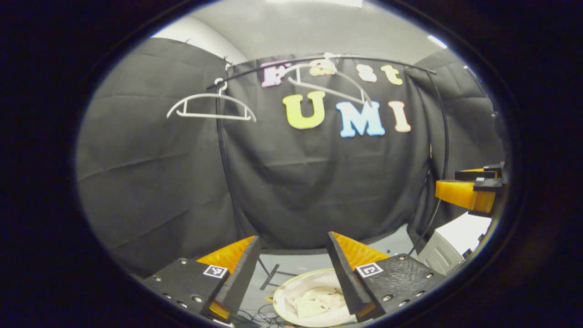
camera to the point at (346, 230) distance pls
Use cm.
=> 111.6
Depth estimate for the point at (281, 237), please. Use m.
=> 1.171
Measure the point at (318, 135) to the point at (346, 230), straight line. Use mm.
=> 960
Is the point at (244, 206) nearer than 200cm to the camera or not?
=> Yes
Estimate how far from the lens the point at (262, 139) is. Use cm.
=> 110.1
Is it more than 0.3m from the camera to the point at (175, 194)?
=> Yes
